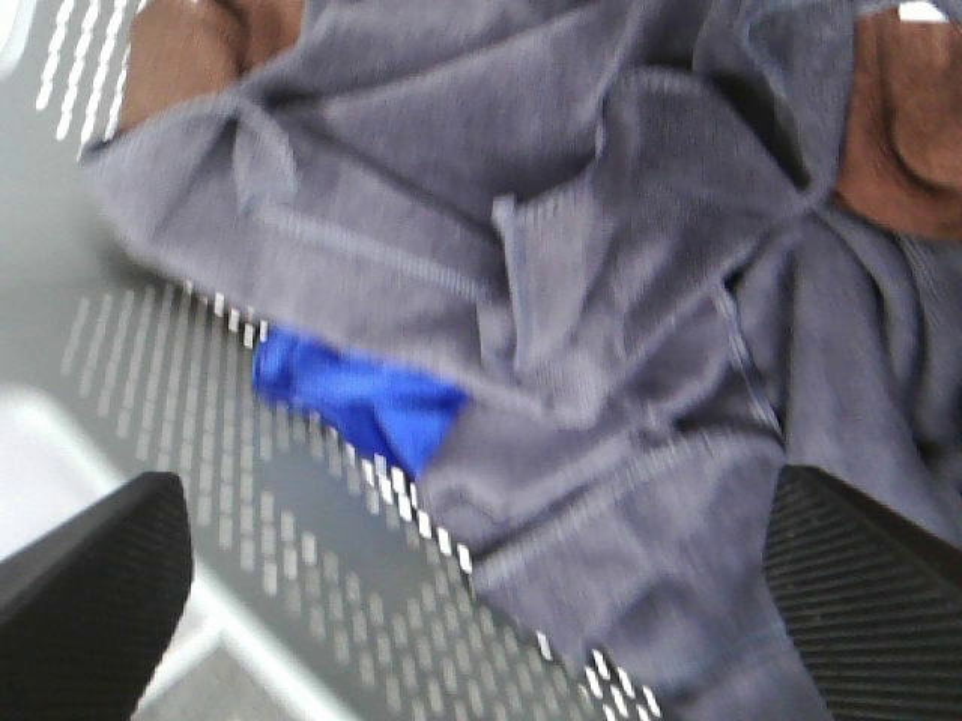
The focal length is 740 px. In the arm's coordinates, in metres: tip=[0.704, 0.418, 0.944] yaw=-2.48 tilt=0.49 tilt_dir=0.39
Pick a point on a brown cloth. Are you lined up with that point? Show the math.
Brown cloth: pixel (908, 137)
Where the gripper would land: (679, 326)
Error right in the image ≈ 0.058 m
Error up in the image ≈ 0.064 m
Image right, in the arm's axes = (cos(yaw), sin(yaw)) = (cos(-2.48), sin(-2.48)) = (-0.789, -0.614)
Image up, in the arm's axes = (-sin(yaw), cos(yaw)) = (0.614, -0.789)
Move = error right · image right + error up · image up = 0.058 · (-0.789, -0.614) + 0.064 · (0.614, -0.789) = (-0.006, -0.086) m
Target = tip + move = (0.704, 0.418) + (-0.006, -0.086) = (0.698, 0.332) m
Distance to move = √((-0.006)² + (-0.086)²) = 0.086 m
Lined up (within 0.02 m)? 0.086 ≥ 0.02, so no
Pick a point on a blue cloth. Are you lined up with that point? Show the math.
Blue cloth: pixel (359, 398)
Where the gripper would land: (679, 326)
Error right in the image ≈ -0.118 m
Error up in the image ≈ -0.039 m
Image right, in the arm's axes = (cos(yaw), sin(yaw)) = (cos(-2.48), sin(-2.48)) = (-0.789, -0.614)
Image up, in the arm's axes = (-sin(yaw), cos(yaw)) = (0.614, -0.789)
Move = error right · image right + error up · image up = -0.118 · (-0.789, -0.614) + (-0.039) · (0.614, -0.789) = (0.069, 0.103) m
Target = tip + move = (0.704, 0.418) + (0.069, 0.103) = (0.773, 0.521) m
Distance to move = √(0.069² + 0.103²) = 0.124 m
Lined up (within 0.02 m)? 0.124 ≥ 0.02, so no
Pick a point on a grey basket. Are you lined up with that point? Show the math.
Grey basket: pixel (151, 392)
Where the gripper would land: (679, 326)
Error right in the image ≈ -0.173 m
Error up in the image ≈ -0.030 m
Image right, in the arm's axes = (cos(yaw), sin(yaw)) = (cos(-2.48), sin(-2.48)) = (-0.789, -0.614)
Image up, in the arm's axes = (-sin(yaw), cos(yaw)) = (0.614, -0.789)
Move = error right · image right + error up · image up = -0.173 · (-0.789, -0.614) + (-0.030) · (0.614, -0.789) = (0.118, 0.130) m
Target = tip + move = (0.704, 0.418) + (0.118, 0.130) = (0.822, 0.548) m
Distance to move = √(0.118² + 0.130²) = 0.176 m
Lined up (within 0.02 m)? 0.176 ≥ 0.02, so no
